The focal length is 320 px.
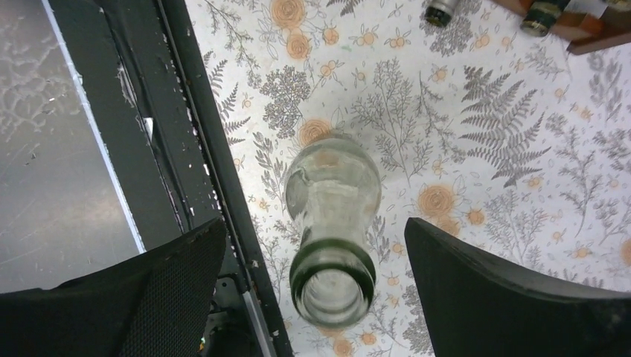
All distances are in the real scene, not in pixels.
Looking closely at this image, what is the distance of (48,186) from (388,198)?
1.463 feet

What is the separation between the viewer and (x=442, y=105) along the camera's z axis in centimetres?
38.3

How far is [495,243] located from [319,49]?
329 millimetres

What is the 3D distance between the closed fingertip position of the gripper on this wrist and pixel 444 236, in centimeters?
5.8

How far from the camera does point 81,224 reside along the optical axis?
1.412 feet

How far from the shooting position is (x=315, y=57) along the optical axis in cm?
37.9

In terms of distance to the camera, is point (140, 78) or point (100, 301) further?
point (140, 78)

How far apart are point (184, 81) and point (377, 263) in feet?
1.102

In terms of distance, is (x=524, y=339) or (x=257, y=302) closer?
(x=524, y=339)

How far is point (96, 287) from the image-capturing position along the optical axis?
0.069 m

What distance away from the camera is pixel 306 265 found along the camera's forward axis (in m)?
0.111

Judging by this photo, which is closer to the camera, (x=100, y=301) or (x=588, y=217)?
(x=100, y=301)

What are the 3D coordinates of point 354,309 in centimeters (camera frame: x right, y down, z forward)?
(1.3, 4.4, 11.2)

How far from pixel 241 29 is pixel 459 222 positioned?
357 mm

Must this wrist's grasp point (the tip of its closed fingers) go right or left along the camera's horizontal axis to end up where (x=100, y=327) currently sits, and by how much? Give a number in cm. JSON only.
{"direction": "left", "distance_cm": 4.2}

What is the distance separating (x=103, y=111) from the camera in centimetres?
39.9

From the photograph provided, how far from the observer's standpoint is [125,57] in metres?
0.387

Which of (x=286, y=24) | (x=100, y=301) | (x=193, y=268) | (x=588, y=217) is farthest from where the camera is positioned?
(x=588, y=217)

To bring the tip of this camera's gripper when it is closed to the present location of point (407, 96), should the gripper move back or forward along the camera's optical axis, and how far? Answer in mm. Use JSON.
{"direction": "forward", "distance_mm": 233}

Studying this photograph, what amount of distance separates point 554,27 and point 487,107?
101mm

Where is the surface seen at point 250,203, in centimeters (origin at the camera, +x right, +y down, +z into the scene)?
(-8.8, 2.7, 41.8)

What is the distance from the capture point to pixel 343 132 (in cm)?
39.5

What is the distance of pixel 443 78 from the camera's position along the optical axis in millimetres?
377

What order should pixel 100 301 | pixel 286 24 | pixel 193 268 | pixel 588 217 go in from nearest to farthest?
pixel 100 301
pixel 193 268
pixel 286 24
pixel 588 217

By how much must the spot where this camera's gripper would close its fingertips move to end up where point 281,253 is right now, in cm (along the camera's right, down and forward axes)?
(-4.8, 7.6, 28.0)

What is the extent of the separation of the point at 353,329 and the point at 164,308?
40.8 cm

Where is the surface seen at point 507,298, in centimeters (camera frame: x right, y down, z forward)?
(4.1, 2.5, 6.9)
